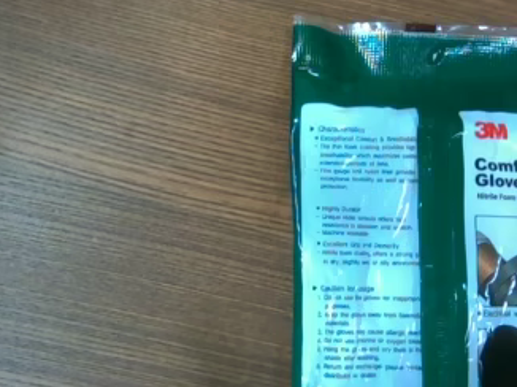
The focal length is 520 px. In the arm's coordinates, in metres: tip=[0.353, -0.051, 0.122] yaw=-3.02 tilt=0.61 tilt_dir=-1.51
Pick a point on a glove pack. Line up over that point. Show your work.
Glove pack: pixel (433, 254)
Where the gripper would land: (202, 296)
Offset right in the image ≈ 0.099 m
Offset up in the image ≈ 0.020 m
Image right, in the arm's axes = (cos(yaw), sin(yaw)) = (cos(-3.02), sin(-3.02)) = (-0.993, -0.121)
Image up, in the arm's axes = (-sin(yaw), cos(yaw)) = (0.121, -0.993)
Move = offset right * image right + offset up * image up = 0.099 * (-0.993, -0.121) + 0.020 * (0.121, -0.993) = (-0.096, -0.032) m
New position = tip + move = (0.353, -0.051) + (-0.096, -0.032) = (0.257, -0.083) m
Distance to move = sqrt((-0.096)^2 + (-0.032)^2) = 0.101 m
Already lined up (within 0.02 m)? 0.101 >= 0.02, so no
